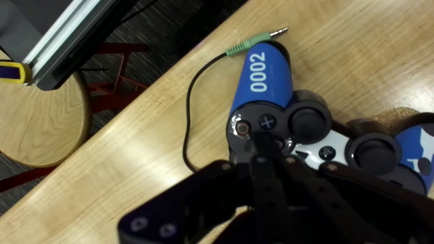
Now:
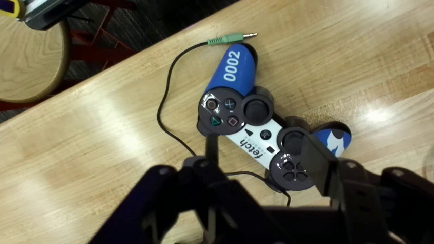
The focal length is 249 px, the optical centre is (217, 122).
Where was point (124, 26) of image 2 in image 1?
[141, 69]
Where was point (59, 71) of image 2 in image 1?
[83, 126]
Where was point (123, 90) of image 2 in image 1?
[140, 135]
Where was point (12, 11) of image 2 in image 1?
[18, 77]
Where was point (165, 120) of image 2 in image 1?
[195, 161]
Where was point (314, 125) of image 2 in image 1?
[395, 127]
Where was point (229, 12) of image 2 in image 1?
[245, 11]
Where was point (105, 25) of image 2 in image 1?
[123, 72]
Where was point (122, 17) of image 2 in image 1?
[137, 60]
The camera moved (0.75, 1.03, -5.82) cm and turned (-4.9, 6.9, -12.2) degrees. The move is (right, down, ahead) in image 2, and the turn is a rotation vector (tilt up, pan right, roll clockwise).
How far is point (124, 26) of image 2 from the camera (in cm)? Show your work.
In image 1: (141, 69)
Lens distortion: small
With the camera's turn undone = (141, 69) rotated by (4.9, -6.9, 12.2) degrees = (121, 24)
Parallax in x = 121 - 124 = -3 px, too small to triangulate
Estimated depth ≈ 119.1 cm
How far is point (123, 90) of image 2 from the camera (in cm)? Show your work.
In image 1: (140, 135)
Lens distortion: small
With the camera's turn undone = (140, 135) rotated by (4.9, -6.9, 12.2) degrees = (107, 93)
Parallax in x = 107 - 123 = -16 px
Pixels from centre = 107 - 217 = -110 px
Depth = (focal length × move right - pixels from centre × move ahead) / parallax = (249 × 0.75 - (-110) × (-5.82)) / (-16) = (186.75 - 640.2) / (-16) = -453.45 / (-16) = 28.3 cm
